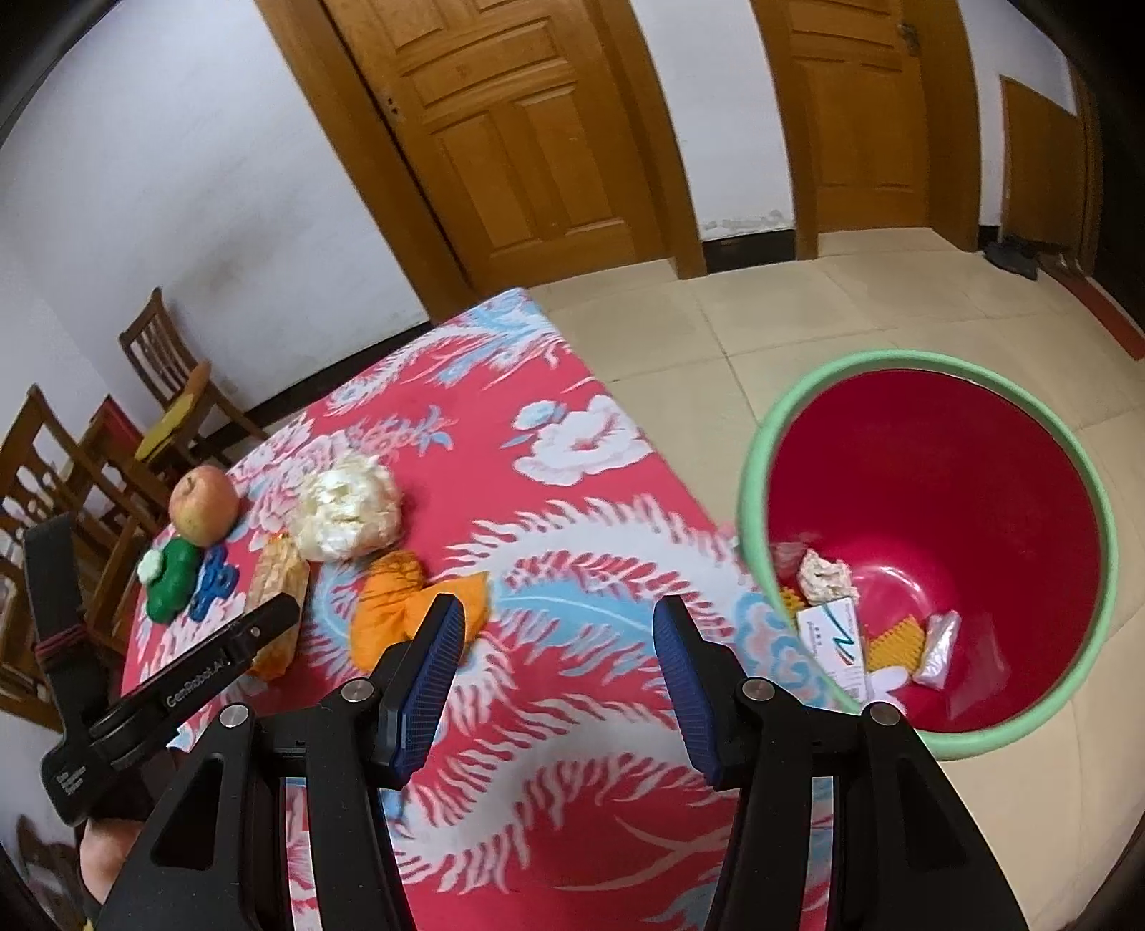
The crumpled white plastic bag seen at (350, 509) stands 4.6 cm high.
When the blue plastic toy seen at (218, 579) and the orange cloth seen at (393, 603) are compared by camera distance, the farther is the blue plastic toy.
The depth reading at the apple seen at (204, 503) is 27.6 cm.
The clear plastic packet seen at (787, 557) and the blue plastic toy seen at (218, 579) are 47.7 cm apart.
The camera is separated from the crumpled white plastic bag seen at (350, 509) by 20.4 cm.
